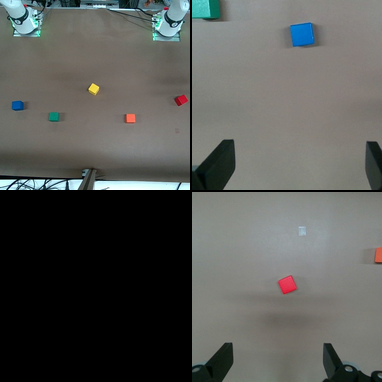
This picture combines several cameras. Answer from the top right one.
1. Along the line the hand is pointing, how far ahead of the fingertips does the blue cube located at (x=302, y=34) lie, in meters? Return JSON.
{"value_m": 0.365}
